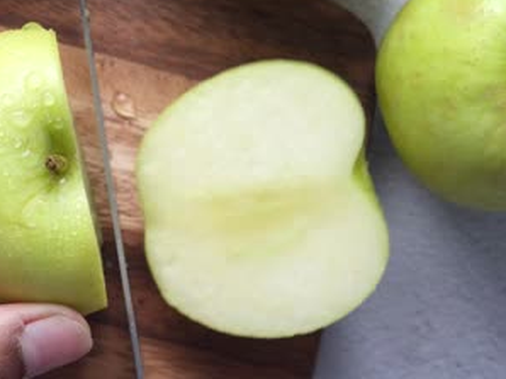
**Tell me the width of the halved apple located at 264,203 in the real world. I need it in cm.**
Around 7.2 cm

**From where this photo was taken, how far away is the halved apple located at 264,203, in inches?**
Around 14.4 in

